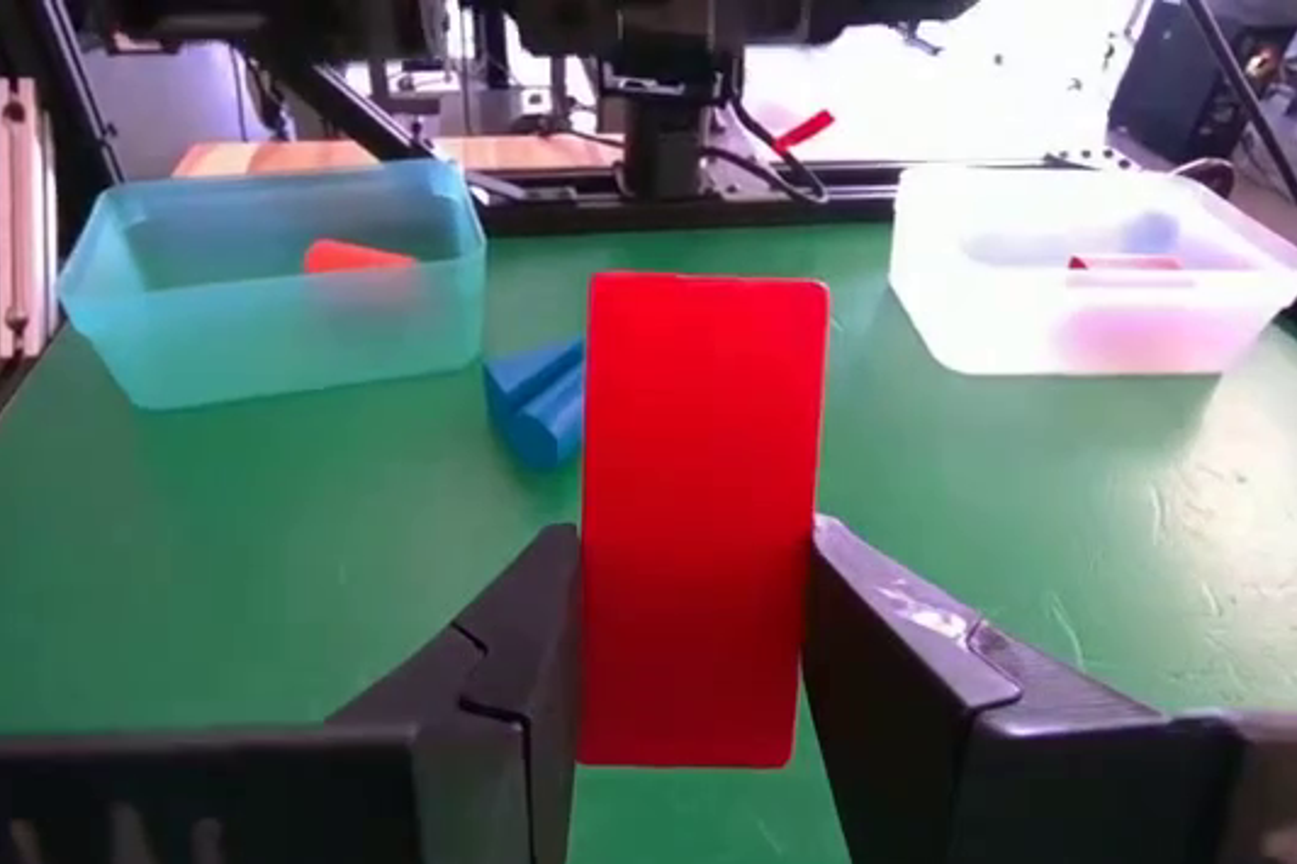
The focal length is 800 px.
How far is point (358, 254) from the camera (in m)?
0.432
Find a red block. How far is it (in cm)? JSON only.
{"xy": [702, 341], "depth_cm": 9.1}
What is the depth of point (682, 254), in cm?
51.6
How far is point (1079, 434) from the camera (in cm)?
38.7
